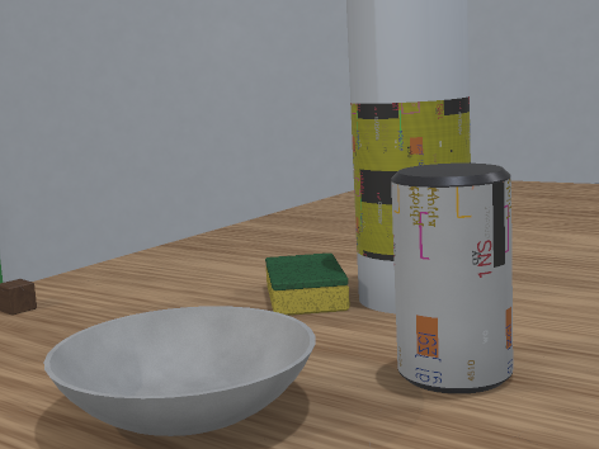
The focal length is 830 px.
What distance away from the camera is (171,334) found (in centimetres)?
51.7

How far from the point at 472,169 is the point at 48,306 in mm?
387

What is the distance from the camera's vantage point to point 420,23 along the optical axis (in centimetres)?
57.2

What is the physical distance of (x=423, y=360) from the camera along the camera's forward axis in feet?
1.527

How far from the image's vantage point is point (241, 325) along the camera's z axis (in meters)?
0.514

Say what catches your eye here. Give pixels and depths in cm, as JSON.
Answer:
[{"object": "can", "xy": [453, 275], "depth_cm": 44.8}, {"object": "sponge", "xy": [307, 284], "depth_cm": 62.0}, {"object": "bowl", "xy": [180, 367], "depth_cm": 50.4}, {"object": "block", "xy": [15, 297], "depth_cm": 66.1}]

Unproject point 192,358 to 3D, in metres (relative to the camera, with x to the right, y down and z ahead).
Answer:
(-0.066, 0.083, 0.509)

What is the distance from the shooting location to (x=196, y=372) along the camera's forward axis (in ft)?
1.644

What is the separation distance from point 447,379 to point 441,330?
0.093 ft

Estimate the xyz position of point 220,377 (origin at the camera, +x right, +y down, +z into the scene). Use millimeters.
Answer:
(-48, 92, 495)

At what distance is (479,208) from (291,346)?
0.132m

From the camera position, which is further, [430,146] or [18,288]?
[18,288]

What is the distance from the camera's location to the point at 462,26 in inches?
23.23

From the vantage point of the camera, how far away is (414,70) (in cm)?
57.8

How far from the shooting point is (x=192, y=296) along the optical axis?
0.691 metres

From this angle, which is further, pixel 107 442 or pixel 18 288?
pixel 18 288

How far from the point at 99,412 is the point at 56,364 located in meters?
0.058
